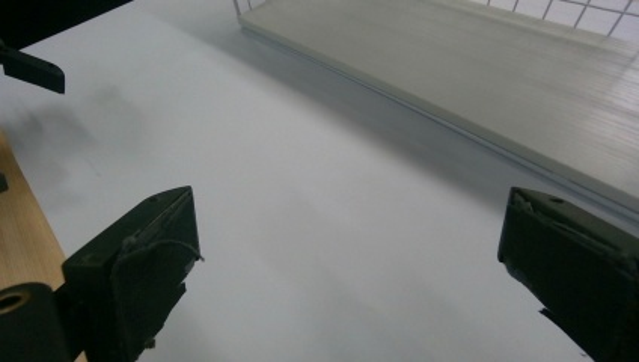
Q: The point at 523,107 and the point at 238,296: which is further from the camera?
A: The point at 523,107
Q: What depth would a depth sensor at the camera report for the point at 347,74?
A: 11.2 in
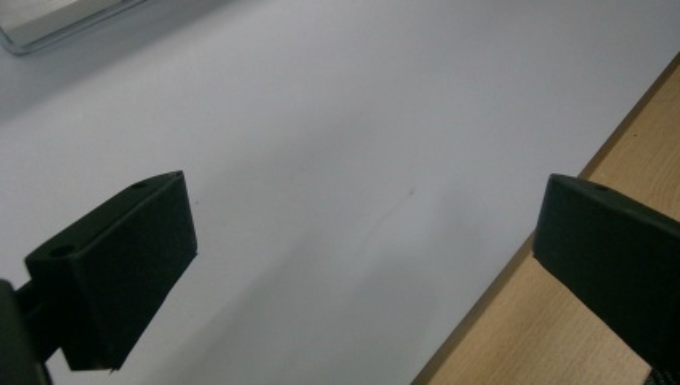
Q: The point at 157,89 and the point at 387,225: which is further from the camera?
A: The point at 157,89
Q: What depth would a depth sensor at the camera report for the point at 291,348?
A: 4.5 in
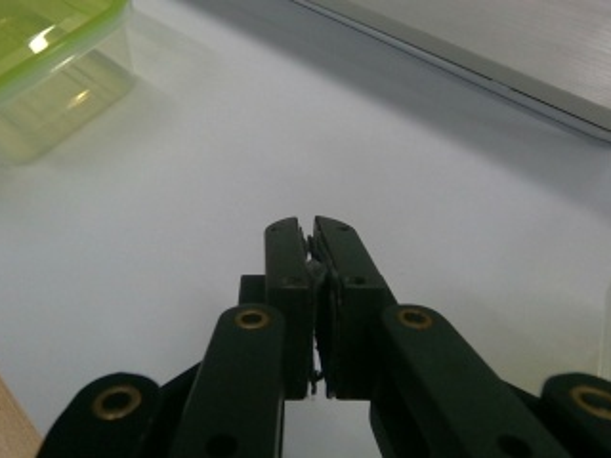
Q: The point at 60,186 and the point at 69,281: which is further from the camera?
A: The point at 60,186
Q: What depth would a depth sensor at the camera report for the point at 478,359?
A: 2.5 in
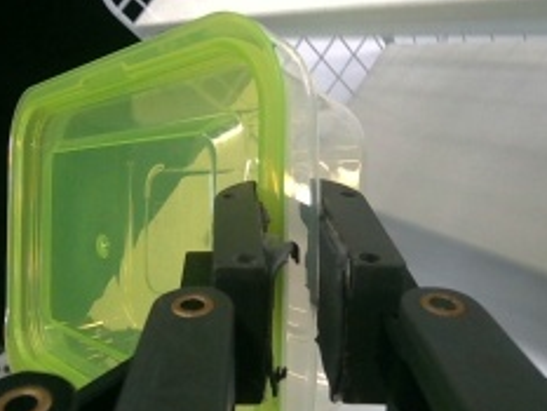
Q: The point at 43,15 and the point at 538,257: which is further from the camera?
A: The point at 43,15
Q: What depth would a depth sensor at the camera report for the point at 440,83?
A: 15.5 in
